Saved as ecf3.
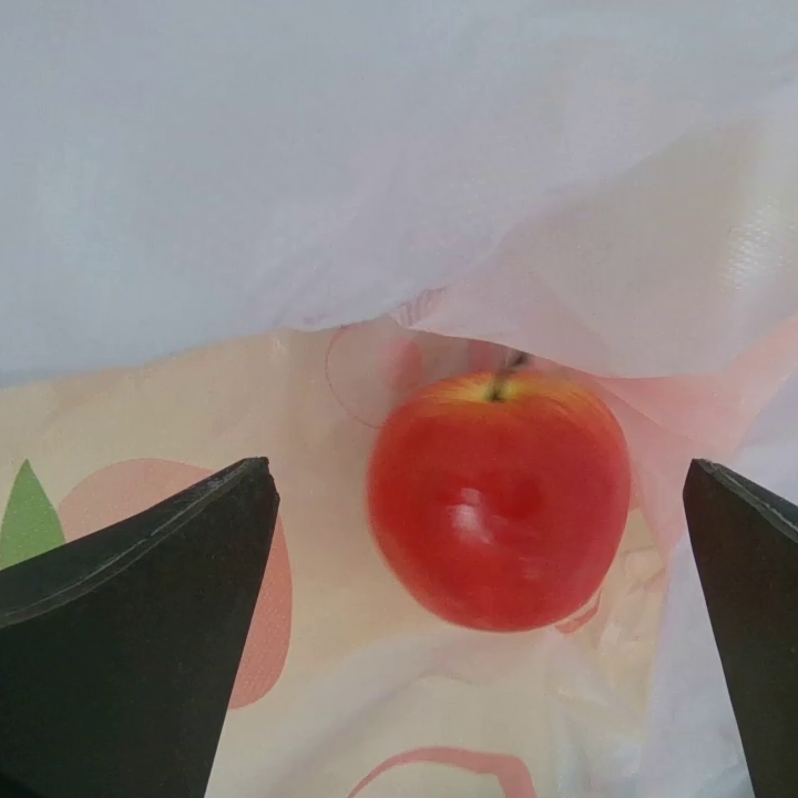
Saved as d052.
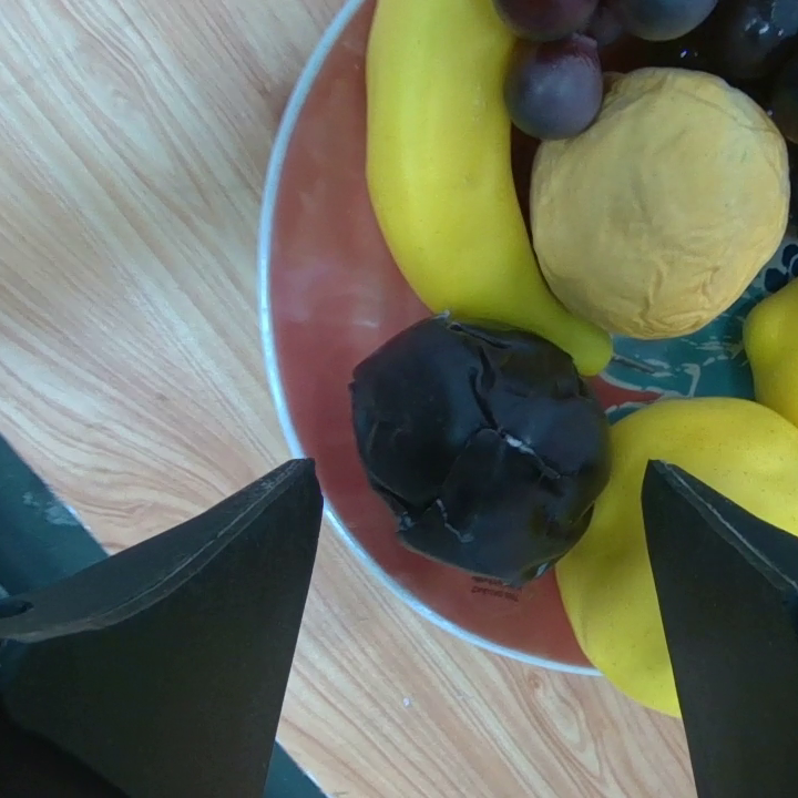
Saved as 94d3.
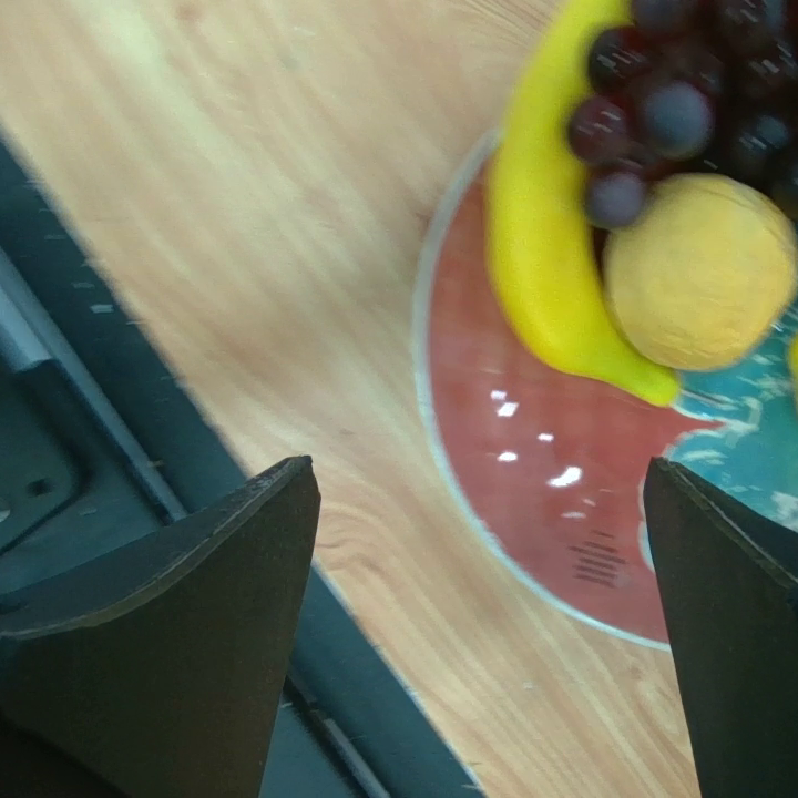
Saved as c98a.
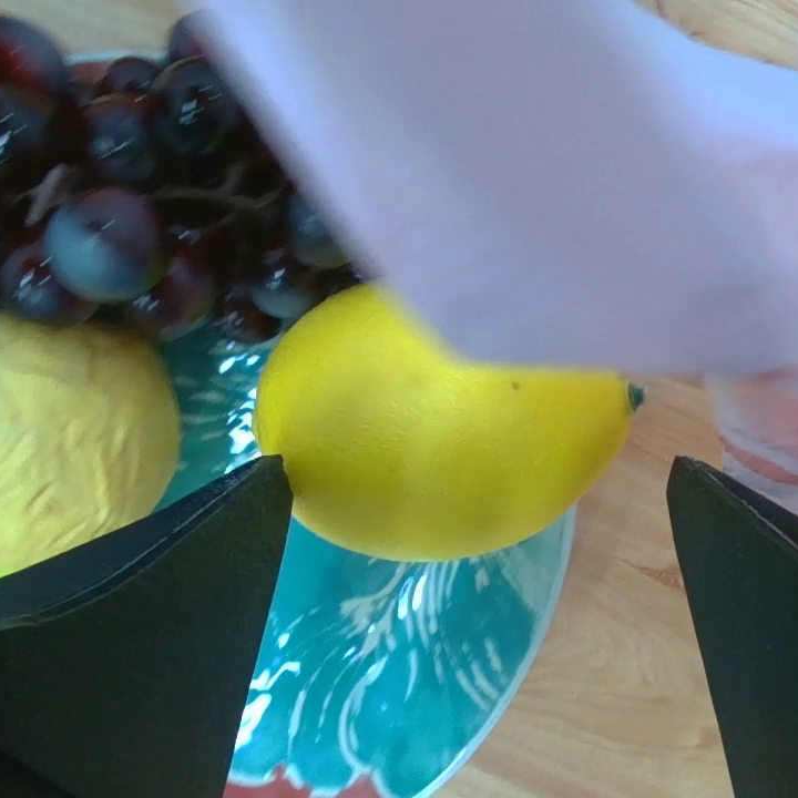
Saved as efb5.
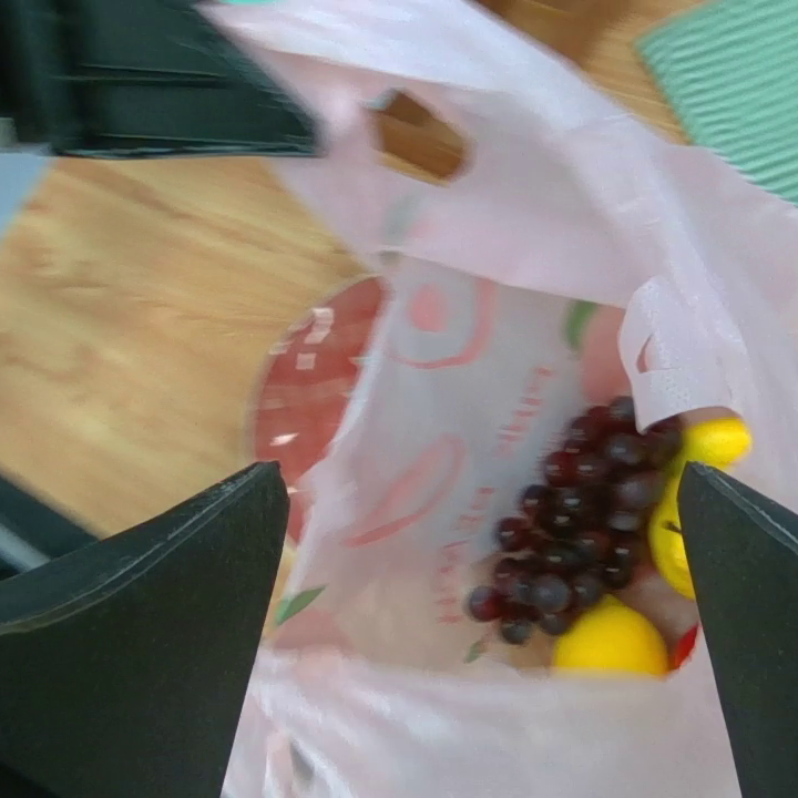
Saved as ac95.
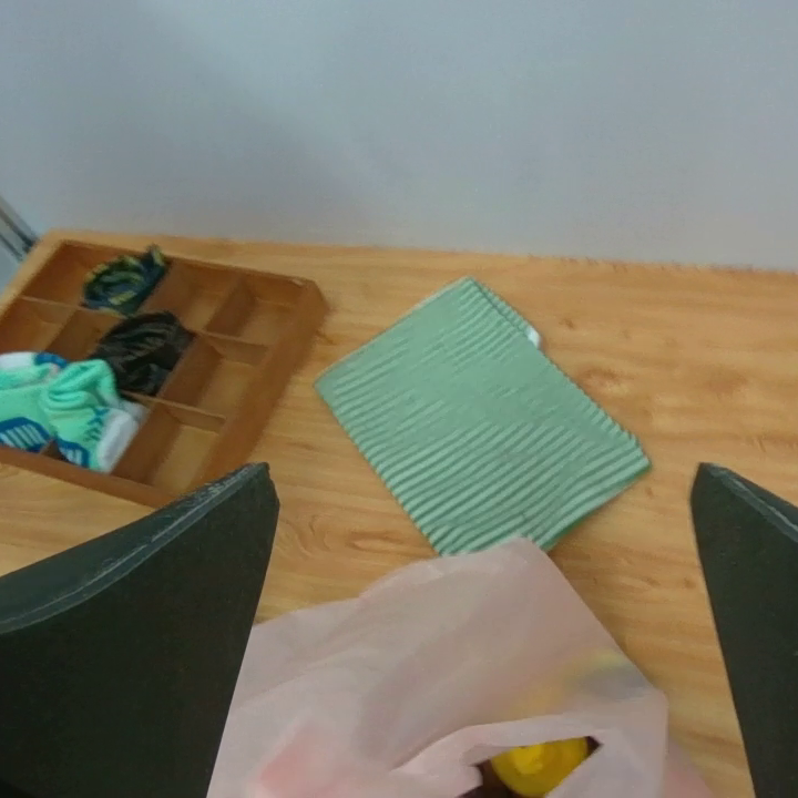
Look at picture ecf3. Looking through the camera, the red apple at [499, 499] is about 0.186 m away.
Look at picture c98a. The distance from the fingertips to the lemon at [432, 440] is 0.015 m.
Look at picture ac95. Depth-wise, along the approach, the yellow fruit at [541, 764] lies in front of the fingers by 0.023 m.
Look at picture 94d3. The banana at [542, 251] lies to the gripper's right.
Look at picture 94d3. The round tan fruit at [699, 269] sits 0.099 m from the gripper's fingertips.
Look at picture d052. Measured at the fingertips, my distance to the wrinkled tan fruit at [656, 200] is 0.067 m.
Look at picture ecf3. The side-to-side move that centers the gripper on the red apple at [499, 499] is 0.005 m to the right.
